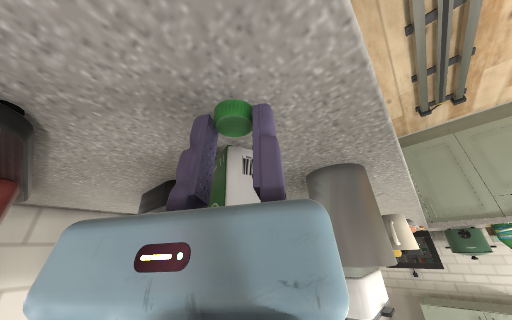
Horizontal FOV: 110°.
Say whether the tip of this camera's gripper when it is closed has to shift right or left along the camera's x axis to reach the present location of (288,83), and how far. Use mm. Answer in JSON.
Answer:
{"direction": "right", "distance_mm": 23}

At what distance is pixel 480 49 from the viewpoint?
1066mm

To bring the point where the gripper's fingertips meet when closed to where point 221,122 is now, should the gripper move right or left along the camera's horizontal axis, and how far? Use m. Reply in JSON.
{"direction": "left", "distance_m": 0.020}

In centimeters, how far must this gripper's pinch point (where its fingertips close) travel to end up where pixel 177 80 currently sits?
5.4

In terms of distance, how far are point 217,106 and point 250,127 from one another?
2.4cm

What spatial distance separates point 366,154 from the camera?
221mm

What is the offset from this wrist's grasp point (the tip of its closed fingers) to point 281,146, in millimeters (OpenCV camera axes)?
(29, 14, 81)

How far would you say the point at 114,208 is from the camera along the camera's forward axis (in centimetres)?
43.3

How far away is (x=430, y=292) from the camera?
1.781 m

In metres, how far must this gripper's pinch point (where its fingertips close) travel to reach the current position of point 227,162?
0.075

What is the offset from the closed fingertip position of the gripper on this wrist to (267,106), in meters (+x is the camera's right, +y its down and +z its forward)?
(0.008, -0.003, -0.010)

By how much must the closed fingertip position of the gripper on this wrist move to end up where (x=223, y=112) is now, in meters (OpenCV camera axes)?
(-0.018, 0.001, -0.011)

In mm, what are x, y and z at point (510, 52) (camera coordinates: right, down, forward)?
(1540, -650, 1091)

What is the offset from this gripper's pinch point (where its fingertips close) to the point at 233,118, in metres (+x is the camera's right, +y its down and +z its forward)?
(-0.012, 0.004, -0.008)

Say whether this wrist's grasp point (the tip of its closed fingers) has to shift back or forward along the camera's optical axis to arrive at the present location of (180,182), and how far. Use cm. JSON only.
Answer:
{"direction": "back", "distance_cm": 2.7}

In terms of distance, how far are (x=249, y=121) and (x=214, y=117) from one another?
0.071 feet

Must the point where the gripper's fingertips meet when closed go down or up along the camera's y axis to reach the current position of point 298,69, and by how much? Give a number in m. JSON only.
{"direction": "up", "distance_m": 0.028}

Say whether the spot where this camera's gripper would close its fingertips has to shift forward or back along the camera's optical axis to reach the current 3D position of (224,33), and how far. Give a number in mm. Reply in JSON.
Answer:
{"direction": "back", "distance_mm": 24}

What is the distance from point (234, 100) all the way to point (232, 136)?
0.026 m

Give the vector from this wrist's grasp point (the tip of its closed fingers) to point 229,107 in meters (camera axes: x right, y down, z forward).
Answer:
(-0.014, -0.002, -0.010)
